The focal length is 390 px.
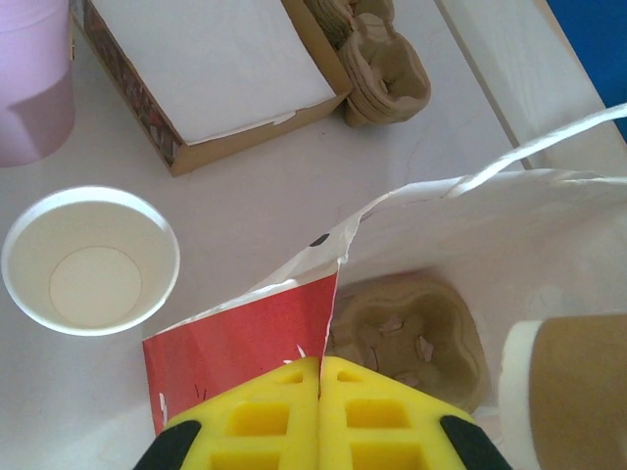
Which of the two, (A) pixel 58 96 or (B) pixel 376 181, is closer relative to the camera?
(A) pixel 58 96

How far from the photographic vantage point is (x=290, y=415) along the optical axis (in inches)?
2.61

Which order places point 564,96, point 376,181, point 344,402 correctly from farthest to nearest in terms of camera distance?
point 564,96, point 376,181, point 344,402

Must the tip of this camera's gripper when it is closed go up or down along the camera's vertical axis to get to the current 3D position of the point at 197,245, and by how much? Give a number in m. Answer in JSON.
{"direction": "up", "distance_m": 0.025}

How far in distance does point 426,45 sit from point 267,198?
0.432m

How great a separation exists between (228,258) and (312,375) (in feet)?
0.923

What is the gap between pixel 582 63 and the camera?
23.62 inches

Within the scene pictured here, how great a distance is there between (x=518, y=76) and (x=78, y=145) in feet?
2.272

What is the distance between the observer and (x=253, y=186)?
0.387 metres

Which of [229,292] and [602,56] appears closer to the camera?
[229,292]

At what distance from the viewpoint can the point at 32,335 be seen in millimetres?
264

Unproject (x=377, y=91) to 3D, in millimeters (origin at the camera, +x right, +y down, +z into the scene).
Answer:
(67, -152, 408)

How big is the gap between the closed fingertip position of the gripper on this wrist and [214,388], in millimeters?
59

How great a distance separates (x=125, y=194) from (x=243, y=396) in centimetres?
20.2

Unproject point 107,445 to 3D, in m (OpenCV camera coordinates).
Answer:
(-0.144, 0.147, 0.265)

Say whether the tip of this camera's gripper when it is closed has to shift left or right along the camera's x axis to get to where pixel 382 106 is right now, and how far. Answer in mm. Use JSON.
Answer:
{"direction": "right", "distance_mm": 72}

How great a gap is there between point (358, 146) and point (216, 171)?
189 millimetres

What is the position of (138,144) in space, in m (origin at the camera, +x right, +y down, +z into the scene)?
(-0.157, -0.081, 0.343)

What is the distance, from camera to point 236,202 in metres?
0.373

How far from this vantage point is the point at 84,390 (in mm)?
269

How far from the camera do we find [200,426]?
2.46 inches

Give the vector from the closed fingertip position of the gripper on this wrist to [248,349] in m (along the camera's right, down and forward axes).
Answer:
(-0.021, -0.002, 0.017)

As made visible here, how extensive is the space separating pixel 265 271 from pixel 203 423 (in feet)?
0.994

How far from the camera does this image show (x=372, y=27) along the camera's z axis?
1.431 ft

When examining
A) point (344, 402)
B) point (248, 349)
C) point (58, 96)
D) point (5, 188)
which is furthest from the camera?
point (5, 188)

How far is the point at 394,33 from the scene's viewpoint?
457mm
